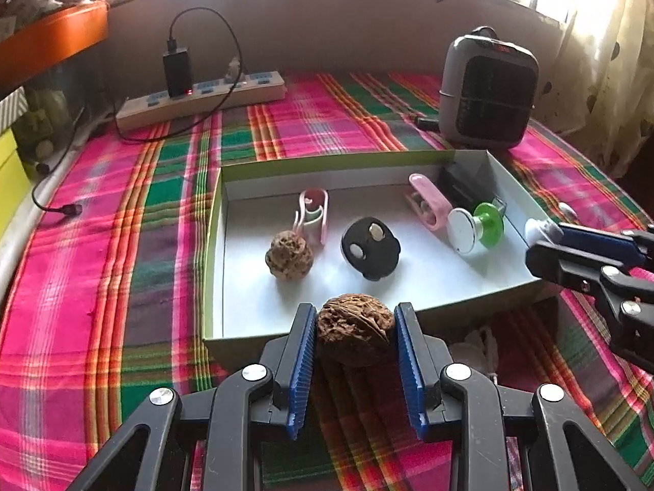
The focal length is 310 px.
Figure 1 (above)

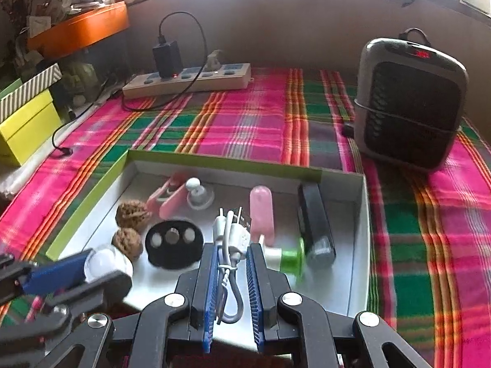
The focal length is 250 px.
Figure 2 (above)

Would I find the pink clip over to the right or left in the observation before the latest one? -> Right
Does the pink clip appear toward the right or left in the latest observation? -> Left
